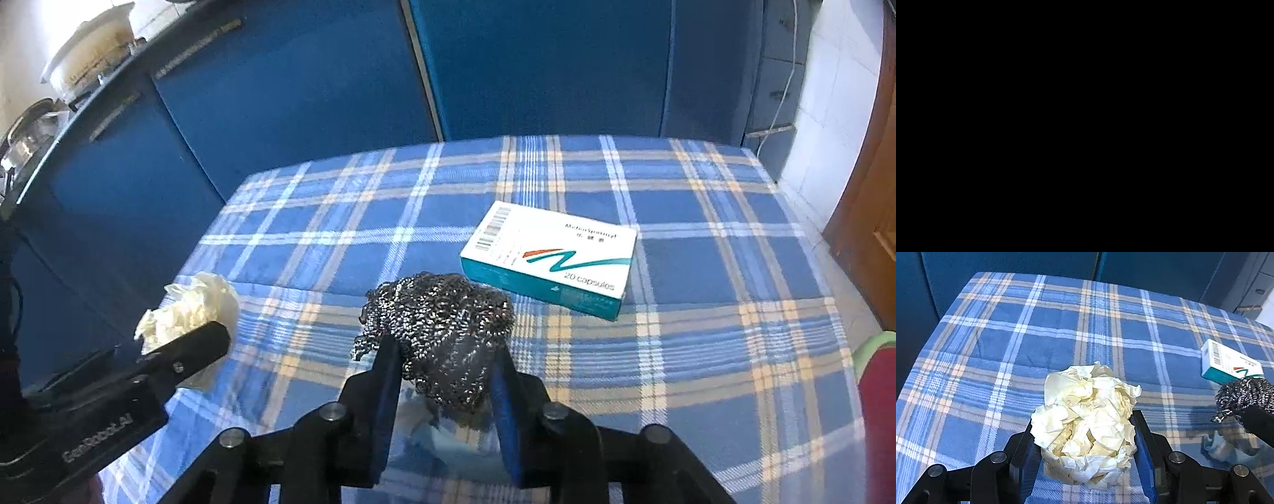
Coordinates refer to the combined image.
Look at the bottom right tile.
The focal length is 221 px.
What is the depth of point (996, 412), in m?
0.161
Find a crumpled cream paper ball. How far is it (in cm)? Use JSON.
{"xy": [1088, 399], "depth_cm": 10.6}
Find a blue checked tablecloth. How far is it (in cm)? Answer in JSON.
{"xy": [1059, 328], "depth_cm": 23.3}
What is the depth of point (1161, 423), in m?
0.177
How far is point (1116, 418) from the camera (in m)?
0.098
